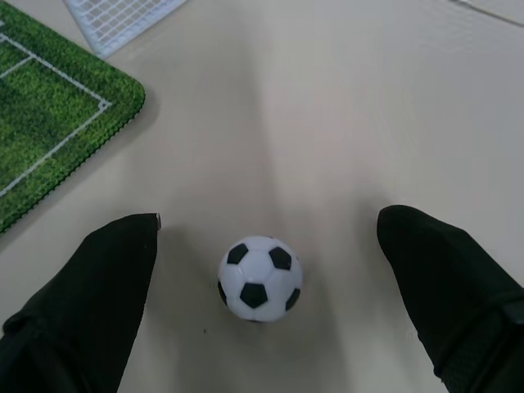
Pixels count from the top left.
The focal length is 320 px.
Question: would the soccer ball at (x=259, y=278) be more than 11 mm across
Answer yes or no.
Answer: yes

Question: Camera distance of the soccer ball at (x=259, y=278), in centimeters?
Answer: 8.2 cm

